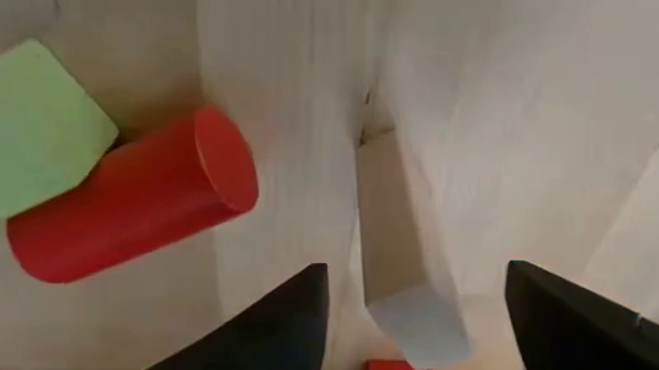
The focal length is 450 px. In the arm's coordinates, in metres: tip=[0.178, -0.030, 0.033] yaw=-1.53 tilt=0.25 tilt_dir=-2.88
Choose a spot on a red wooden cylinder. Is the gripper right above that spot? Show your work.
Red wooden cylinder: at (133, 195)
Spot straight below the gripper: (413, 289)
Gap right in the image ~ -0.067 m
Gap up in the image ~ 0.021 m
Image right, in the arm's axes = (cos(yaw), sin(yaw)) = (cos(-1.53), sin(-1.53)) = (0.041, -0.999)
Image up, in the arm's axes = (-sin(yaw), cos(yaw)) = (0.999, 0.041)
Move = gap right * image right + gap up * image up = -0.067 * (0.041, -0.999) + 0.021 * (0.999, 0.041) = (0.018, 0.068) m
New position = tip + move = (0.178, -0.030) + (0.018, 0.068) = (0.196, 0.038) m
Length of the move = sqrt(0.018**2 + 0.068**2) = 0.070 m
Lined up (within 0.02 m)? 0.070 >= 0.02, so no
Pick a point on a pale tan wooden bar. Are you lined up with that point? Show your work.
Pale tan wooden bar: at (402, 258)
Spot straight below the gripper: (413, 289)
Gap right in the image ~ -0.004 m
Gap up in the image ~ 0.018 m
Image right, in the arm's axes = (cos(yaw), sin(yaw)) = (cos(-1.53), sin(-1.53)) = (0.041, -0.999)
Image up, in the arm's axes = (-sin(yaw), cos(yaw)) = (0.999, 0.041)
Move = gap right * image right + gap up * image up = -0.004 * (0.041, -0.999) + 0.018 * (0.999, 0.041) = (0.018, 0.005) m
New position = tip + move = (0.178, -0.030) + (0.018, 0.005) = (0.196, -0.025) m
Length of the move = sqrt(0.018**2 + 0.005**2) = 0.019 m
Lined up (within 0.02 m)? 0.019 < 0.02, so yes
